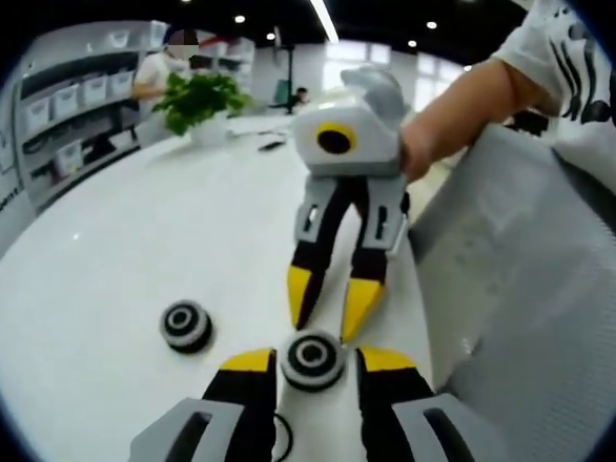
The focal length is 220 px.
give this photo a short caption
two grippers meeting over a small round part
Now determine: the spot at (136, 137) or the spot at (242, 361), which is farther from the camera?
The spot at (136, 137).
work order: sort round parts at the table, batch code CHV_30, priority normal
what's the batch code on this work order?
CHV_30
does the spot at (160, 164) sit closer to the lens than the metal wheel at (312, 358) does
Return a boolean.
False
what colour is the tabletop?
the tabletop is white.
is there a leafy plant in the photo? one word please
yes
